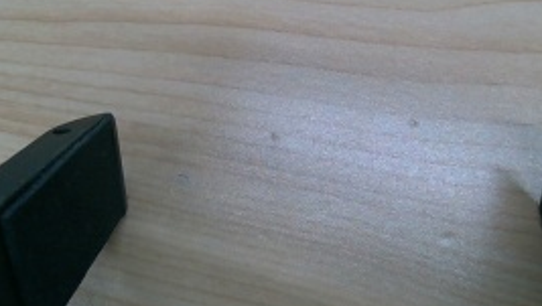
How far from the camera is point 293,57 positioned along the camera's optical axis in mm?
112

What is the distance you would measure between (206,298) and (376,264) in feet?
0.117

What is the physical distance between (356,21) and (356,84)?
0.064ft

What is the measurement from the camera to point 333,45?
0.368 feet

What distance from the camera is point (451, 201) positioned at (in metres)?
0.097

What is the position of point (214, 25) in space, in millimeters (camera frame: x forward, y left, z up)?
(116, 15, 34)

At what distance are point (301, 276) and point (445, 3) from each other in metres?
0.082

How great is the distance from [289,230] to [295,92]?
3.4cm

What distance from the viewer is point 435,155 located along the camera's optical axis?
0.330 feet

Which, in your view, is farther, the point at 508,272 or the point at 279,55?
the point at 279,55

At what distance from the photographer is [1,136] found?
0.108 m

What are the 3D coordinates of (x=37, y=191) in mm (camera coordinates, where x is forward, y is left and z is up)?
(65, 33, -5)

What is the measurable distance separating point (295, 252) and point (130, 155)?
4.4cm

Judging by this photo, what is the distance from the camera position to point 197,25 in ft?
0.382

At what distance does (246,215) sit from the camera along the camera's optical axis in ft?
0.322

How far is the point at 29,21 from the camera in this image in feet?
0.392

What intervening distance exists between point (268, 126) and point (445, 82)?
0.150 ft

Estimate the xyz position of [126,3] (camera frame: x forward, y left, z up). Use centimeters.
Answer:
(12.0, 3.9, 4.1)

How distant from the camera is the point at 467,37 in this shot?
11.1cm
